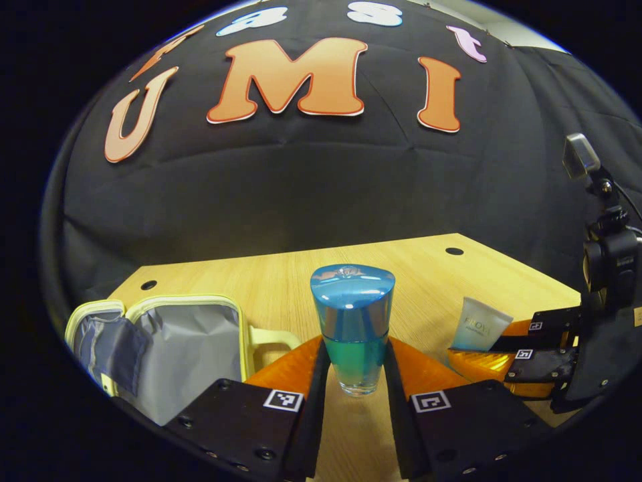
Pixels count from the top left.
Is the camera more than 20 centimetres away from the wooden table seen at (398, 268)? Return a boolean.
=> True
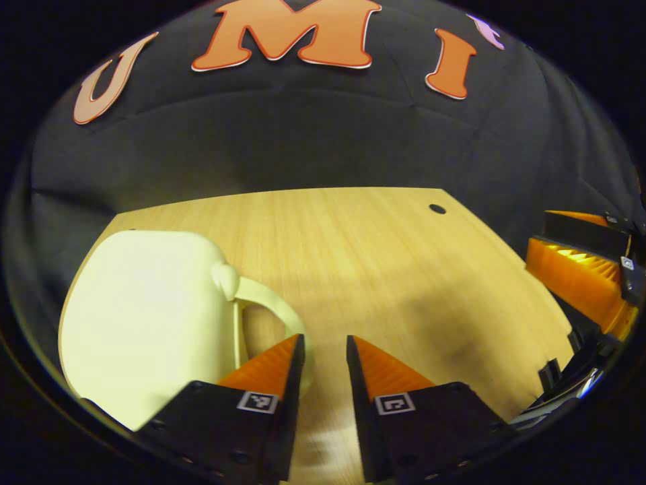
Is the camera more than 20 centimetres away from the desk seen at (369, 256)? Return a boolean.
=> True
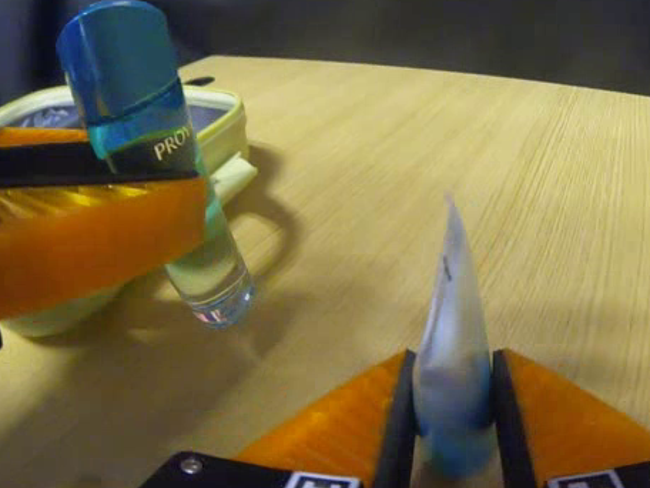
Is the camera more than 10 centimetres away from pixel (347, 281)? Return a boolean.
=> True
